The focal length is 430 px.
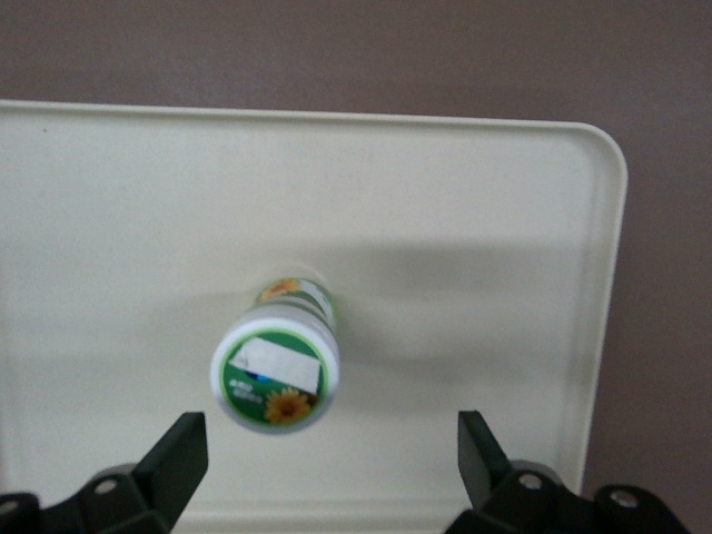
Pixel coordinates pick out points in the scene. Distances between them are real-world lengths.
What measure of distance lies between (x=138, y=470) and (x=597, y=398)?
28.8 centimetres

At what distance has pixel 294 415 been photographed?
0.180 meters

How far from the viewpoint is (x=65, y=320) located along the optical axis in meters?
0.262

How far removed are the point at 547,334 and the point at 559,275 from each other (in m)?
0.039

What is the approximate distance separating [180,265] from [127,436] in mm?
122

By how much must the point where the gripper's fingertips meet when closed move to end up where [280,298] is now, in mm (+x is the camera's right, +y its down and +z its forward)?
(-29, -38, 52)

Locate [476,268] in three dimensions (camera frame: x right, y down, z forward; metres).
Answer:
(0.072, 0.001, 0.267)

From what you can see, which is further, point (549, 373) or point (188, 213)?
point (549, 373)

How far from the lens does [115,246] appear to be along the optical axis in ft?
0.836

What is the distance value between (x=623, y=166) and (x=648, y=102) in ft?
0.136

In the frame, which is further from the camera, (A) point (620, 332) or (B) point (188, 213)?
(A) point (620, 332)

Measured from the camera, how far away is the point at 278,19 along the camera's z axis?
0.774ft

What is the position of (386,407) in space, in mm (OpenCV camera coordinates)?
(17, 93, 283)

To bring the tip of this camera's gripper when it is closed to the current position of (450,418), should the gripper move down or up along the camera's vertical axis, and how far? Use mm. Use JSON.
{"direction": "down", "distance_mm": 48}

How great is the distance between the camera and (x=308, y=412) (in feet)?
0.593

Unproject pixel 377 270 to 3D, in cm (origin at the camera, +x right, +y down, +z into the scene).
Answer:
(1.0, 0.2, 26.5)

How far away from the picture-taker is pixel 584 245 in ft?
0.877

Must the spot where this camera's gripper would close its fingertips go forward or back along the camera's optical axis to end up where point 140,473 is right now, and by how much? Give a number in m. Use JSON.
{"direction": "back", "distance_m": 0.050}

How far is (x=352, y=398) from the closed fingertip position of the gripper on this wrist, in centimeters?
13.0

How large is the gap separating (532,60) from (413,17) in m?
0.073

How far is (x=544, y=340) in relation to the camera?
0.914 feet

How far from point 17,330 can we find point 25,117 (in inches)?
5.04

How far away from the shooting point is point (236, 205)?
25.3 cm

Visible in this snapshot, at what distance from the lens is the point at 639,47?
0.247 m

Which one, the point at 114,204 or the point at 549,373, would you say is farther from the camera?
the point at 549,373
